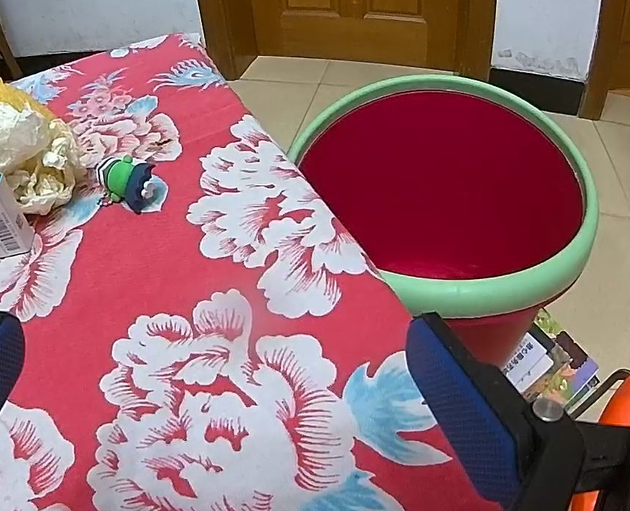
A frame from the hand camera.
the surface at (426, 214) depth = 473 millimeters
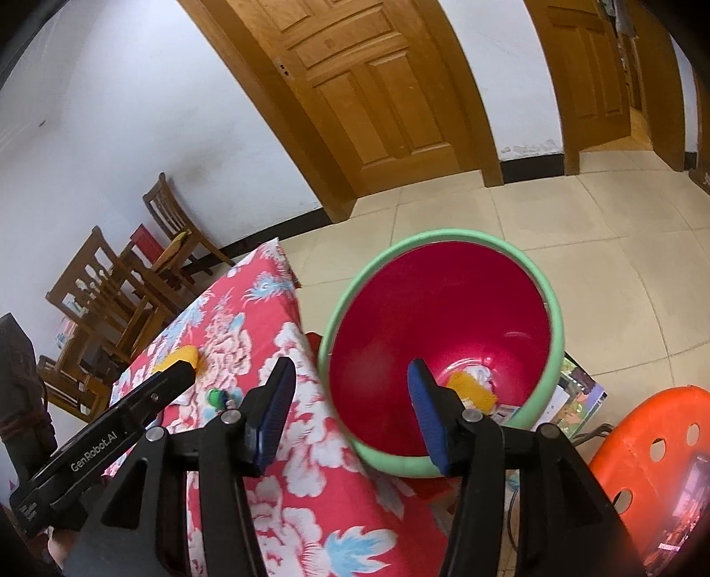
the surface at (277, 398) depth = 92 millimeters
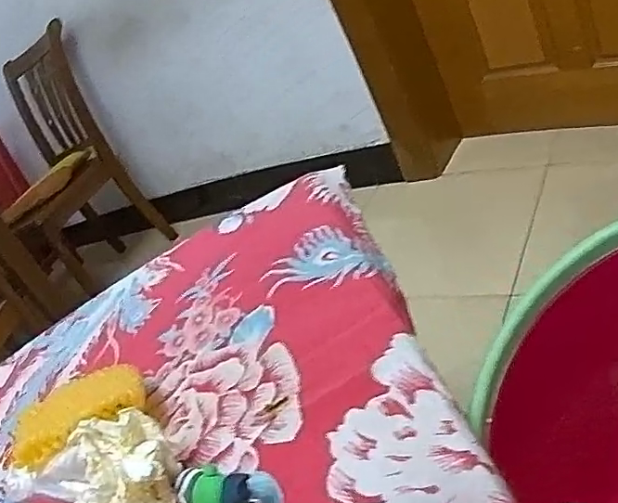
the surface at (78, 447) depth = 260 millimeters
